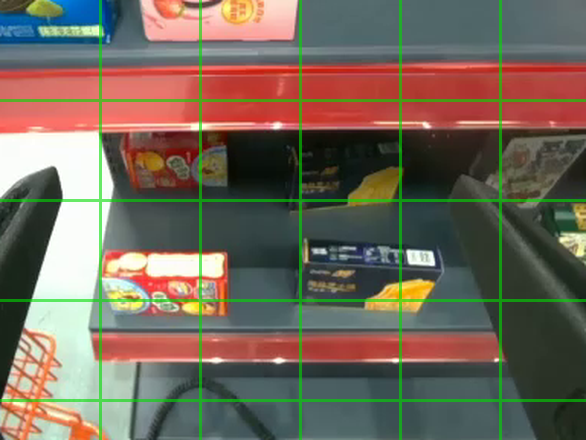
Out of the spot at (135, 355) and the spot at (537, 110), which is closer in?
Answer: the spot at (537, 110)
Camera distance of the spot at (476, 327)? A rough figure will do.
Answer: about 64 cm
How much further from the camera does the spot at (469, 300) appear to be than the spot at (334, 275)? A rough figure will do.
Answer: about 9 cm
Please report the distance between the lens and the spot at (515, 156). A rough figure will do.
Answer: about 67 cm
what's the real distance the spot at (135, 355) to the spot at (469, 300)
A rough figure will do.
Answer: about 41 cm
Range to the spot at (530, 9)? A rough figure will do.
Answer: about 31 cm
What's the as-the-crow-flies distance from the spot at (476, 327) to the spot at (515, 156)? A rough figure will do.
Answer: about 21 cm
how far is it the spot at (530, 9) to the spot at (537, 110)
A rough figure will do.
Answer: about 6 cm
